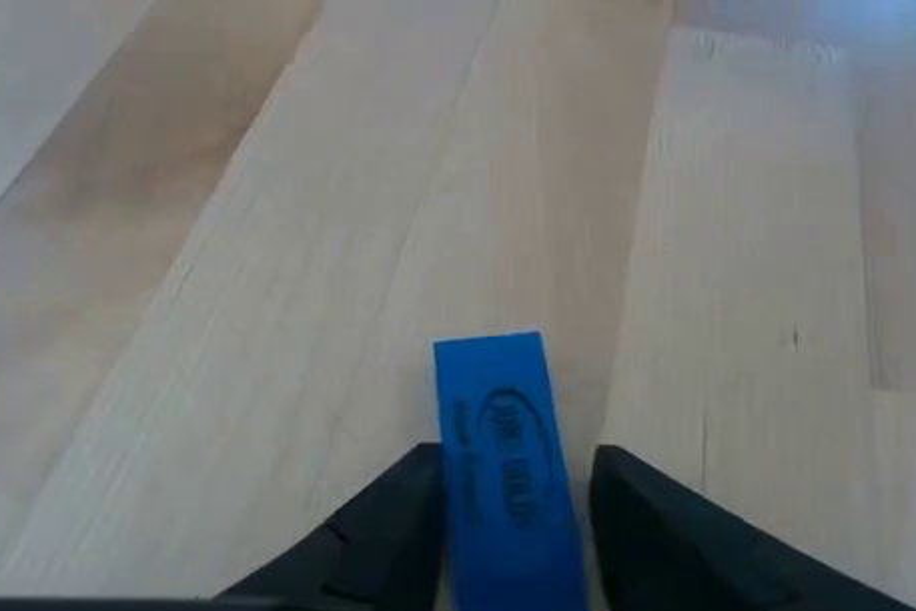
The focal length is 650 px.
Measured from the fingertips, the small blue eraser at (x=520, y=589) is 1.9cm away.
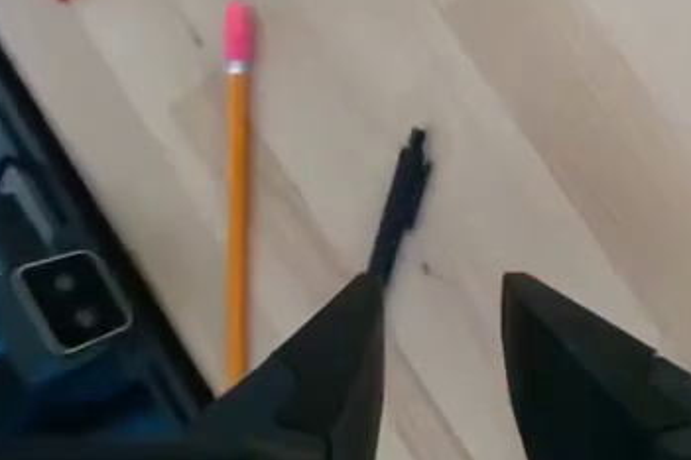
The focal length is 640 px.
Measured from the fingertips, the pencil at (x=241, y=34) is 20.3cm away.
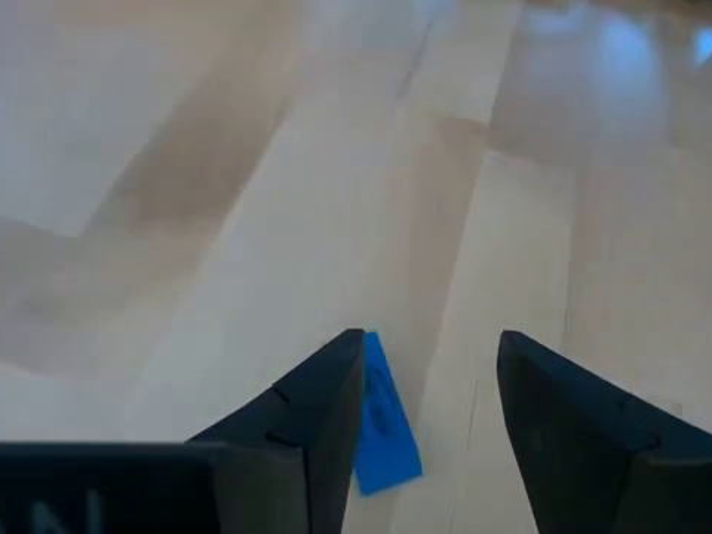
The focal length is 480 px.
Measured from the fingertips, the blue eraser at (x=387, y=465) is 5.9cm away.
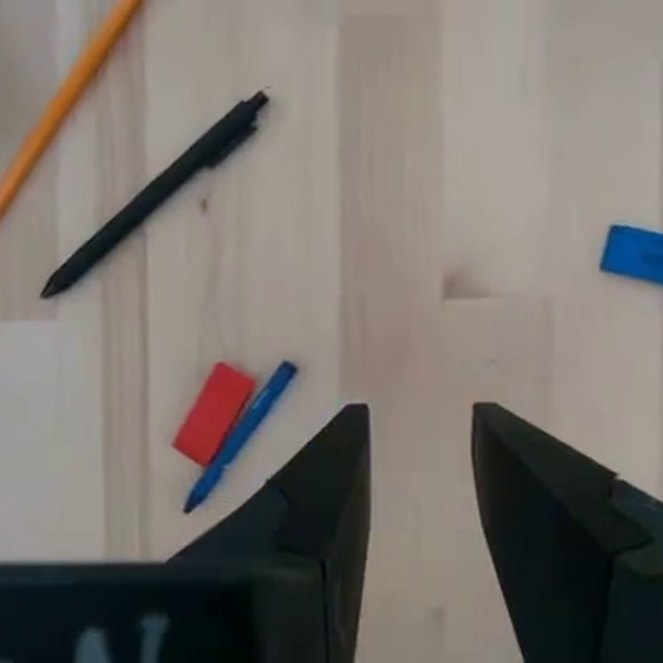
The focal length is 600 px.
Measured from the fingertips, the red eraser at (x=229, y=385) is 18.6cm away.
